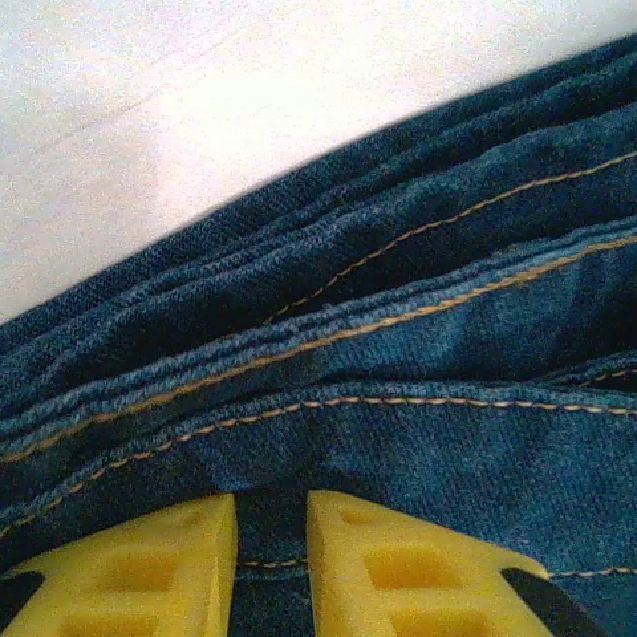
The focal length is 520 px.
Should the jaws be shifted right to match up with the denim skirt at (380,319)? Yes
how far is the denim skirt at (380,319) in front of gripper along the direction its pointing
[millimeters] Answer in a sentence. Moving straight along its axis, the tool tip reaches the level of the denim skirt at (380,319) after 6 mm.
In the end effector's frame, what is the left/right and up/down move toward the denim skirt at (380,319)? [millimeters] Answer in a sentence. In the gripper's frame, pointing the fingers straight at the denim skirt at (380,319) calls for a shift of 17 mm to the right and 36 mm up.
